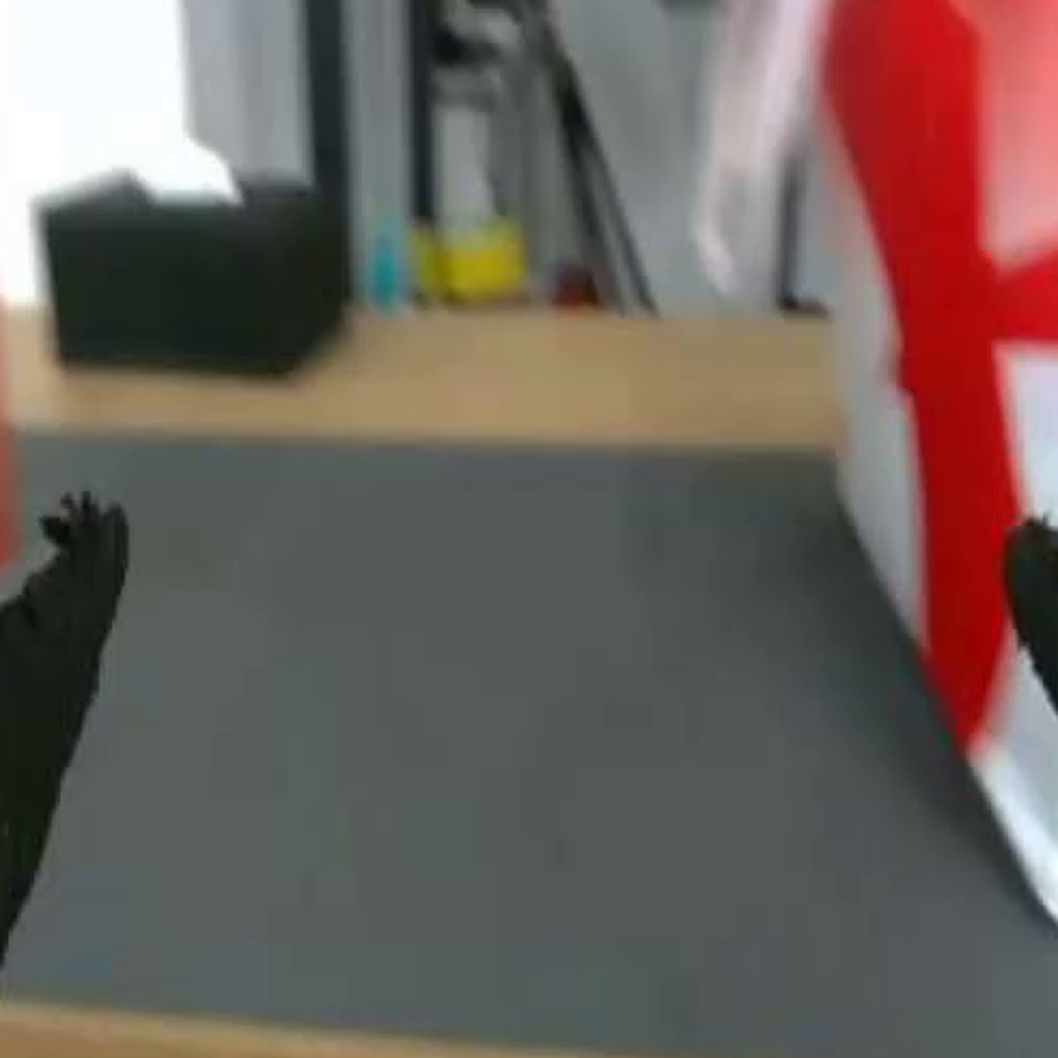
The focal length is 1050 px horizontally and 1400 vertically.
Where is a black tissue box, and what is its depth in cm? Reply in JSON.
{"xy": [162, 281], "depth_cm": 76.4}
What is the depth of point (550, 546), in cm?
54.9
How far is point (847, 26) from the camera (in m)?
0.364
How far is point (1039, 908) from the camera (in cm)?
33.9
